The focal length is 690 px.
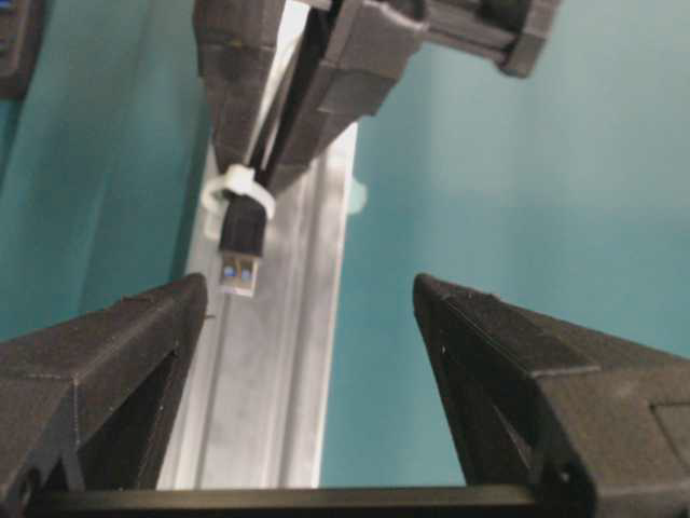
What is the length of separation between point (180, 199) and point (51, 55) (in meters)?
0.091

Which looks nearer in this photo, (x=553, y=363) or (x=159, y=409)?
(x=553, y=363)

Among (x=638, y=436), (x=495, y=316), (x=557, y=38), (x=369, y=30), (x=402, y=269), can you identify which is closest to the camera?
(x=638, y=436)

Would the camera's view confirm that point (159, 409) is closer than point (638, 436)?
No

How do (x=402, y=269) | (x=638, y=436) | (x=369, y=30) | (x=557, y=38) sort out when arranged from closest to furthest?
(x=638, y=436) → (x=369, y=30) → (x=402, y=269) → (x=557, y=38)

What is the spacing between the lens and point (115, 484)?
0.389 ft

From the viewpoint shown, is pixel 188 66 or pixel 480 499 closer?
pixel 480 499

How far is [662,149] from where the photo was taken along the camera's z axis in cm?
33.3

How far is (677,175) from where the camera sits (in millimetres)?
329

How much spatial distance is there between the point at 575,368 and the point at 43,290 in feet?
0.789

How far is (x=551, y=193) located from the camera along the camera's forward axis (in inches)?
12.54

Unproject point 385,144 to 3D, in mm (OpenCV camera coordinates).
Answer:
(25, -51, 316)

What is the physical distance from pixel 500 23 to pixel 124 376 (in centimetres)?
13.2

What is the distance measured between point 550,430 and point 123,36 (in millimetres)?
291

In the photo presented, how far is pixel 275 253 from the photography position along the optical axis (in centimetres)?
27.1

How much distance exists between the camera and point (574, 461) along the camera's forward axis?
0.074 m

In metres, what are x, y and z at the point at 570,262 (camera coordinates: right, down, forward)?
(0.108, 0.004, 0.309)

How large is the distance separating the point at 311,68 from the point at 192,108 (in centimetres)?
12.8

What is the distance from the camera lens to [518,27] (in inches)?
6.90

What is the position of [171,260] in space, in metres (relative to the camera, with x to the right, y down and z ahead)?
(-0.067, 0.003, 0.286)

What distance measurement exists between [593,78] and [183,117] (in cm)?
20.1

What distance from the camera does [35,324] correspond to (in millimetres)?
272

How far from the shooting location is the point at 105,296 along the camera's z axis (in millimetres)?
279
